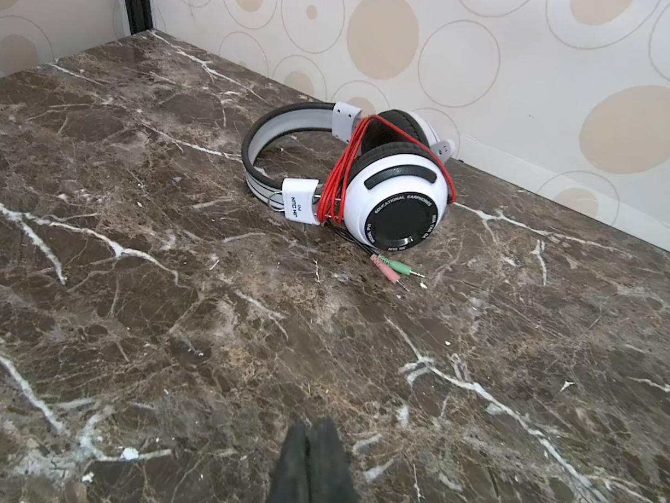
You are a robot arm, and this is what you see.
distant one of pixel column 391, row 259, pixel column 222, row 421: pixel column 391, row 259
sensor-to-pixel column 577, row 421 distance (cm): 30.6
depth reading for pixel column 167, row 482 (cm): 21.8
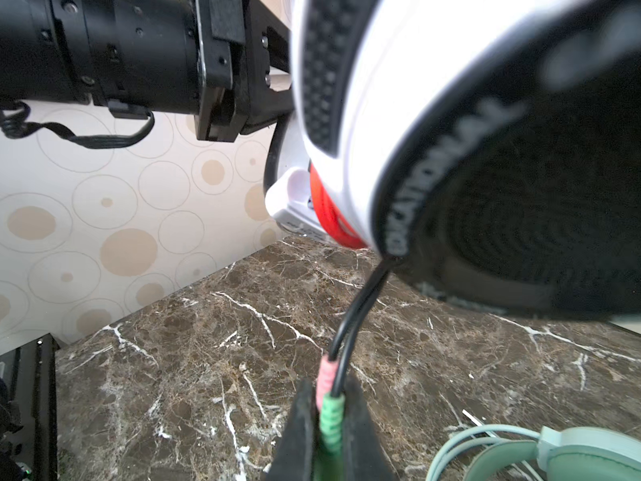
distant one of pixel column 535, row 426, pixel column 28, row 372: pixel column 28, row 372
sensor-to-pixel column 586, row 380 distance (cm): 36.4
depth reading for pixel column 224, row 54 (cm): 13.3
